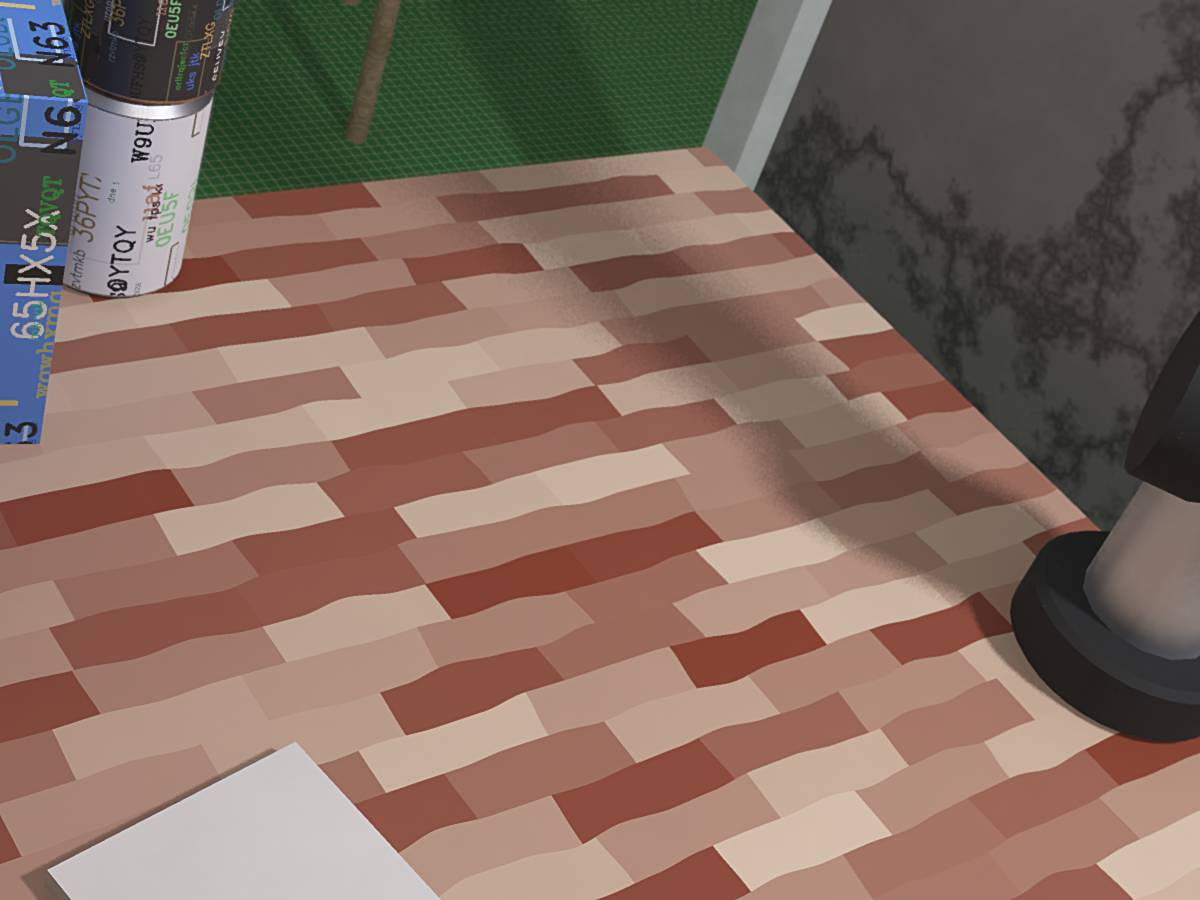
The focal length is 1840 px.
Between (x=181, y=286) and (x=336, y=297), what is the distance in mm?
80

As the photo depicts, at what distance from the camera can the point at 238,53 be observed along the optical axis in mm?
2504

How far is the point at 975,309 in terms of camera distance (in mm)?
1136

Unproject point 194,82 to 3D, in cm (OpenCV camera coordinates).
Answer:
(-18.3, -16.6, 83.1)

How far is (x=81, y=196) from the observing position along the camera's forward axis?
855 millimetres

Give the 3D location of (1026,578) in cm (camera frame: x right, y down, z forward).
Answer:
(21.1, 6.3, 90.8)

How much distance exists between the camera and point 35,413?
79.3 cm

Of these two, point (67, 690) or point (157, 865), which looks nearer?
point (157, 865)

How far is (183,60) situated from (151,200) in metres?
0.075

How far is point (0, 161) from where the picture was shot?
70.3cm

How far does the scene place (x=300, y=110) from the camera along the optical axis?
2441 mm

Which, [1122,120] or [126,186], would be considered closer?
[126,186]

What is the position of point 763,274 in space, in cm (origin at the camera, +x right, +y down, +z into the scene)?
(9.7, -10.4, 109.4)

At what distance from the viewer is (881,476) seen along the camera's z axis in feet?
3.197

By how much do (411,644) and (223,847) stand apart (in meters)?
0.143

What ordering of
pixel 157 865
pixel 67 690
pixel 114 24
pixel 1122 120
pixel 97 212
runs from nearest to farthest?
pixel 157 865, pixel 67 690, pixel 114 24, pixel 97 212, pixel 1122 120

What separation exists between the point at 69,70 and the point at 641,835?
376 millimetres

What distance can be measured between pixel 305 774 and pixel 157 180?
30.8cm

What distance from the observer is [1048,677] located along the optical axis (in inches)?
34.59

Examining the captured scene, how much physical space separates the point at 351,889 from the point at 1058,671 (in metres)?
0.374

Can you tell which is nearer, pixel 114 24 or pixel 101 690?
pixel 101 690

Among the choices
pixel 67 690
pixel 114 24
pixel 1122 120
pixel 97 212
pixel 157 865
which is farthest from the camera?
pixel 1122 120

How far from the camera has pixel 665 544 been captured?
88.0 cm
